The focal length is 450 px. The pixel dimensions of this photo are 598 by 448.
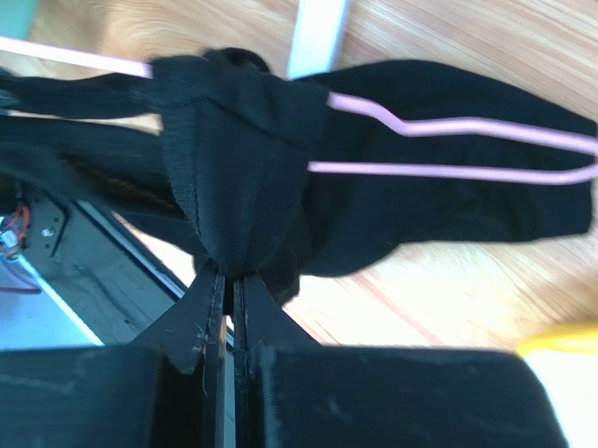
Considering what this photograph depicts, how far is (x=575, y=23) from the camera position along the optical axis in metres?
0.285

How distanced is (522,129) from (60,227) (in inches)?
18.22

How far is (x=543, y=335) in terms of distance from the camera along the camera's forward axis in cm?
27.4

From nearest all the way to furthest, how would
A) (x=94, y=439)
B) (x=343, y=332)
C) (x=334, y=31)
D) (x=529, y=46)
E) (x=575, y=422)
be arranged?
(x=94, y=439) < (x=575, y=422) < (x=529, y=46) < (x=334, y=31) < (x=343, y=332)

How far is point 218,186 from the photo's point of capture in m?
0.131

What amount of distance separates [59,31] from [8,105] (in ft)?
1.167

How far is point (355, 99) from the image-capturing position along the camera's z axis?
1.025 feet

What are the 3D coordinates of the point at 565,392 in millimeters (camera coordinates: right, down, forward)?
(140, 89, 262)

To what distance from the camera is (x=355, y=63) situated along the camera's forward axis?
33.7cm

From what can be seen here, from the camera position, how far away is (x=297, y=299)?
0.394 meters

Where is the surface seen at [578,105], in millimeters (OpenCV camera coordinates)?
(165, -71, 292)

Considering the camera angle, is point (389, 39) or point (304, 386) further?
point (389, 39)

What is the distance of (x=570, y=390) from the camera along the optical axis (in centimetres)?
26.1

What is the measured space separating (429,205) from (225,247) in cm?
22.0

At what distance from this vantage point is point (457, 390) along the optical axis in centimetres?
3.4

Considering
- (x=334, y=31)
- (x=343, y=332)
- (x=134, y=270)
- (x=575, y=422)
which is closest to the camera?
(x=575, y=422)

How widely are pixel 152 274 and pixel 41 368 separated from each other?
451 mm

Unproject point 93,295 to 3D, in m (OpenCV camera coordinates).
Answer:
(-0.238, 0.084, 0.495)

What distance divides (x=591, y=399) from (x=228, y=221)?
0.236m

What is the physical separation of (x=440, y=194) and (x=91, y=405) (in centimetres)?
30.6

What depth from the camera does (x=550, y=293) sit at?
31.8 centimetres

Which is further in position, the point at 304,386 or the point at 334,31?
the point at 334,31
